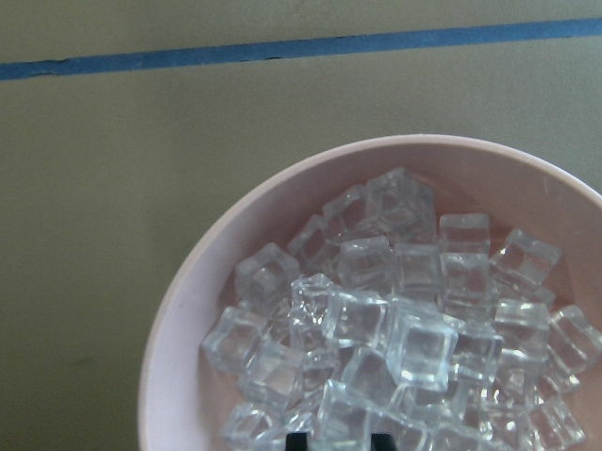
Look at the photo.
- depth excess of the surface at (259, 156) over the ice at (376, 320) (mm): 63
- the surface at (571, 177)/the surface at (105, 32) closer to camera: surface at (571, 177)
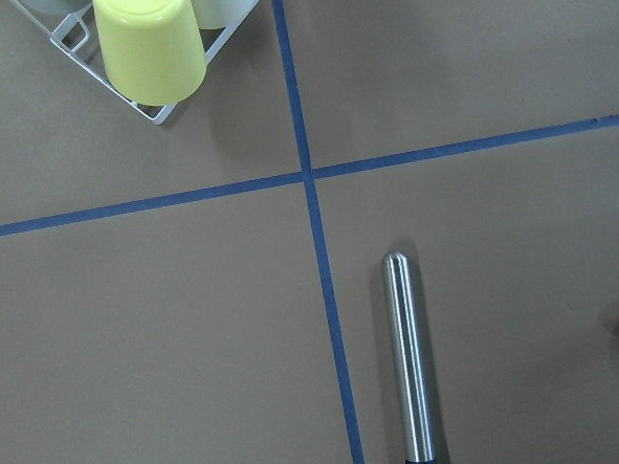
- depth excess of the surface at (292, 357) over the upturned yellow cup at (148, 40) (mm): 118
